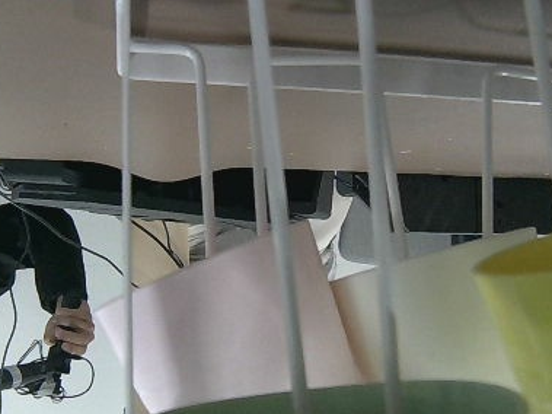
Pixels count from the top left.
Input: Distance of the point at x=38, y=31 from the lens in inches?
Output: 9.6 in
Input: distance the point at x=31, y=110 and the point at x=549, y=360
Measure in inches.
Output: 11.2 in
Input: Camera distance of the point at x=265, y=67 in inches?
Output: 6.4 in
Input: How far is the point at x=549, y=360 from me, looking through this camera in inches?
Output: 5.6 in
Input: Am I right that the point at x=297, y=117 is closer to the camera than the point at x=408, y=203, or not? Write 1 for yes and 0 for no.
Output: 1
